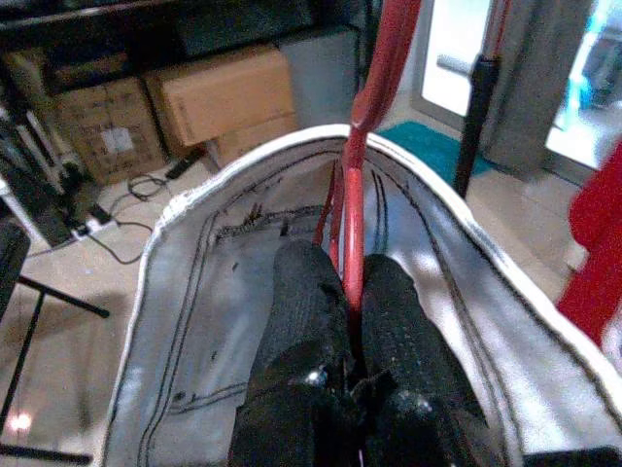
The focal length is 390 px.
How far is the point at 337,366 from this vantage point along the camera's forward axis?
60mm

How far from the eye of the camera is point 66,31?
40.19 inches

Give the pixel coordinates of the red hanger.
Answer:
[374, 88]

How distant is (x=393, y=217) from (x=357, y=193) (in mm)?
37

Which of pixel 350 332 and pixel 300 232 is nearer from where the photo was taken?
pixel 350 332

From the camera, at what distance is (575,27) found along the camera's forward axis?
3.298ft

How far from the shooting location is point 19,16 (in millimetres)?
981

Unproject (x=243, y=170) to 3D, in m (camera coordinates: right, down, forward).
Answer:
(-0.019, -0.016, 0.107)

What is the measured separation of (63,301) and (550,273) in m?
1.301

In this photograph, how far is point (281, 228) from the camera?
0.133 metres

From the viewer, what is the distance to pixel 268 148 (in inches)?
4.05

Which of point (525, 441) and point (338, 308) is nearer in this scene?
point (338, 308)

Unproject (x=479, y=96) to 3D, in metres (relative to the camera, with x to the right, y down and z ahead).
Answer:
(0.191, -0.150, 0.445)

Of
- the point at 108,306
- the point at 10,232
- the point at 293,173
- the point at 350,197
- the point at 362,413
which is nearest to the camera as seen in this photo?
the point at 362,413

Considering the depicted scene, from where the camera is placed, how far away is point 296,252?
0.085m

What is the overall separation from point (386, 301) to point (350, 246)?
0.014 meters

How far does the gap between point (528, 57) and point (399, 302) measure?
129.7 cm

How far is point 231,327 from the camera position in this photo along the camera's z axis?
0.139m
